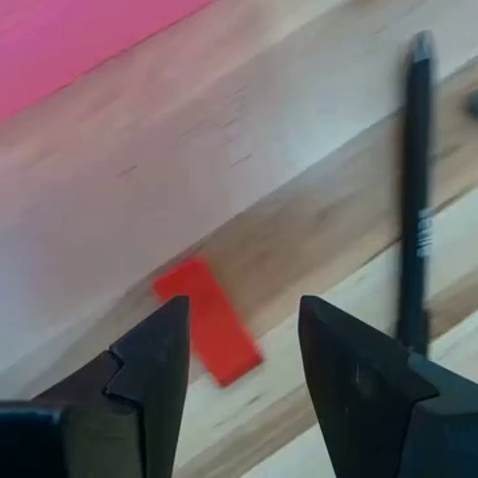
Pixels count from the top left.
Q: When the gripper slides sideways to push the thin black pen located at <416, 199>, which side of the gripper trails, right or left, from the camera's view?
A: left
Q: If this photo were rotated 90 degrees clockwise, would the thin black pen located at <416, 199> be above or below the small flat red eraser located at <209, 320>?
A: below
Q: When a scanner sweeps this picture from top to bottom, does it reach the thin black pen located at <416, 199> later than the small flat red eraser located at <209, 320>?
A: no
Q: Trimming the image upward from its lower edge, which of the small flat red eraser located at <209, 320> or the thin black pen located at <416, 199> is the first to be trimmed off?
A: the small flat red eraser
